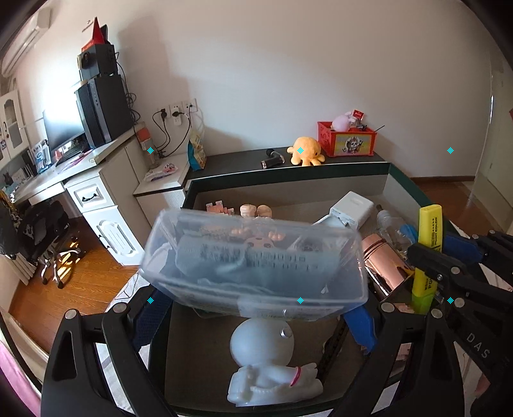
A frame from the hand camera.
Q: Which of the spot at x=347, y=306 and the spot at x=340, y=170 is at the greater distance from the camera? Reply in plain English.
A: The spot at x=340, y=170, by depth.
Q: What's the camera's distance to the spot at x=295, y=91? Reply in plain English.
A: The spot at x=295, y=91 sits about 101.3 centimeters away.
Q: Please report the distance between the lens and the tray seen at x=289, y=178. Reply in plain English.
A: Depth: 24.0 centimeters.
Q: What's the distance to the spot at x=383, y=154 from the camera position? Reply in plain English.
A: 129.2 centimeters from the camera.
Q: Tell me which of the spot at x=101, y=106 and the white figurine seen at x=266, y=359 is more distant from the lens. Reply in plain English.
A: The spot at x=101, y=106 is the more distant one.
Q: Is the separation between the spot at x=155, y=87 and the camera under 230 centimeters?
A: Yes.
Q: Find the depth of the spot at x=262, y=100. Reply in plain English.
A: It's 104.6 centimeters away.
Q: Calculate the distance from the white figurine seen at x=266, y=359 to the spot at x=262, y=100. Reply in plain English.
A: approx 121.3 centimeters
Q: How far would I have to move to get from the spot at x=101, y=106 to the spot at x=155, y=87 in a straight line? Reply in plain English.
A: Straight line: 38.0 centimeters.
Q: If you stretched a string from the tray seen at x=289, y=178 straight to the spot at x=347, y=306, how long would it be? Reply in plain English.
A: About 18.9 centimeters, straight-line.
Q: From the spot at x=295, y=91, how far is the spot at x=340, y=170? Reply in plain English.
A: Close to 103.6 centimeters.
